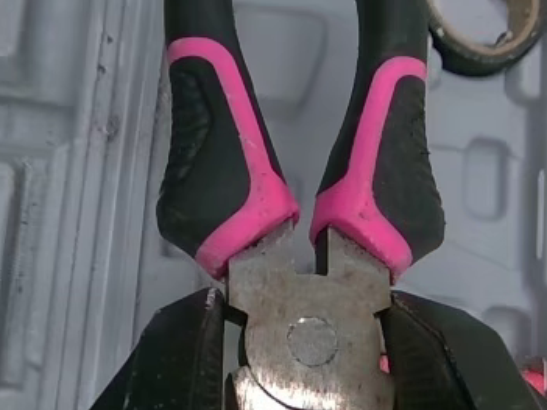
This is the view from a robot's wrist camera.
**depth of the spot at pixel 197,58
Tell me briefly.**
About 10.1 cm from the camera.

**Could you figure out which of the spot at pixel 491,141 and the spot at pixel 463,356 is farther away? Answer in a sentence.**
The spot at pixel 491,141 is further.

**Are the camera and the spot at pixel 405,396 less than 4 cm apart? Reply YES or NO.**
NO

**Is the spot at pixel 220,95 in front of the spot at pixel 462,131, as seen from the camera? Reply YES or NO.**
YES

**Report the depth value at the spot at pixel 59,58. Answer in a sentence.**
Its depth is about 15.9 cm.

